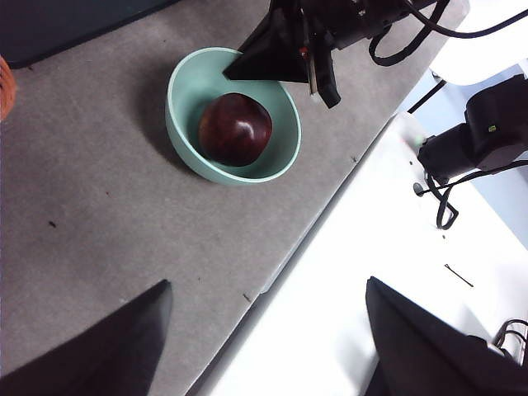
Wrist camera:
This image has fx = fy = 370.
Which would be easier to squeeze onto a nearly full shelf, the teal bowl located at column 196, row 82 or the dark maroon plum?
Answer: the dark maroon plum
Which would be more likely to stick out past the edges of a small coaster if placed on it, the dark maroon plum or the teal bowl located at column 196, row 82?
Answer: the teal bowl
